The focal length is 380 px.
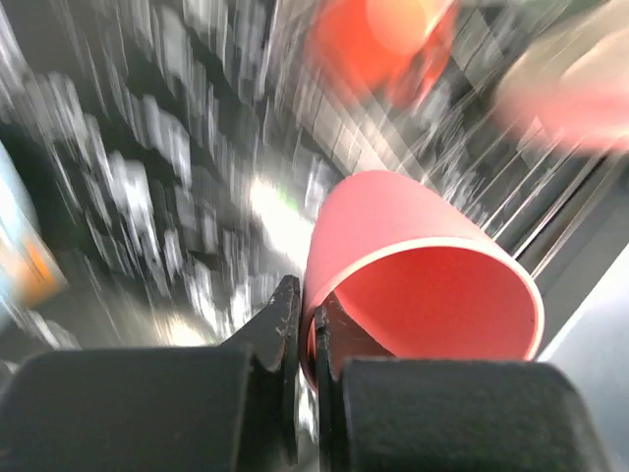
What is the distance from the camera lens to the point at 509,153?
1.564ft

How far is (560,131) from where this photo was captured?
324 mm

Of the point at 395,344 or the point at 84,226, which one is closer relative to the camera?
the point at 395,344

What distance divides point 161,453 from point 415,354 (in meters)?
0.15

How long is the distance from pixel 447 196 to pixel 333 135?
0.15 meters

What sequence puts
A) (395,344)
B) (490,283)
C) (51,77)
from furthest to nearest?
(51,77)
(395,344)
(490,283)

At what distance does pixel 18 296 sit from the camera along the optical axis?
28.8 centimetres

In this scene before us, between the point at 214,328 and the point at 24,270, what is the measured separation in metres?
0.15

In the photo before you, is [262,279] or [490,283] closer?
[490,283]

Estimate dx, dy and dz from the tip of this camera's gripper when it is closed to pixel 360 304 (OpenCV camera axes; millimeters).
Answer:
(24, 13, 42)

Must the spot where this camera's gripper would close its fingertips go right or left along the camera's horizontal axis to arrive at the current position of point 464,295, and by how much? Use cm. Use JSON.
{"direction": "right", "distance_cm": 6.6}

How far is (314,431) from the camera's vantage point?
15.14 inches

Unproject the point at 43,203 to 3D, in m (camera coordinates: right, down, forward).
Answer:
(-0.218, -0.029, 0.304)

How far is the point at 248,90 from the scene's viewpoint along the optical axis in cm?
36.2

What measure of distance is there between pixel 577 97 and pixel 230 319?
37.5 centimetres

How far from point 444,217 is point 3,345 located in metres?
0.34

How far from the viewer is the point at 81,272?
31.3 cm

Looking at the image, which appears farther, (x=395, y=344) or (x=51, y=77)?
(x=51, y=77)

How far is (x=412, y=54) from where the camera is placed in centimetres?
29.1

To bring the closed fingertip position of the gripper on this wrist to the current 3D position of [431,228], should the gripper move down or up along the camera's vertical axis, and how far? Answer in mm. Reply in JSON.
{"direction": "up", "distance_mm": 22}

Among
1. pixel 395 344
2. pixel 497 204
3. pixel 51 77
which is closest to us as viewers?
pixel 395 344

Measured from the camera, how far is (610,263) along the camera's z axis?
537 millimetres

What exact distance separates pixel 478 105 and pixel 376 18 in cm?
24.9

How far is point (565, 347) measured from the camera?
0.51 m

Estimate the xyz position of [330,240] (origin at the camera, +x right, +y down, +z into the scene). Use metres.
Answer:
(0.005, 0.000, 0.139)

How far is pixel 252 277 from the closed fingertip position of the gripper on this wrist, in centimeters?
22.2

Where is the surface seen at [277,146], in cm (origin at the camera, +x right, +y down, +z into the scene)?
(-3.7, -9.1, 37.2)
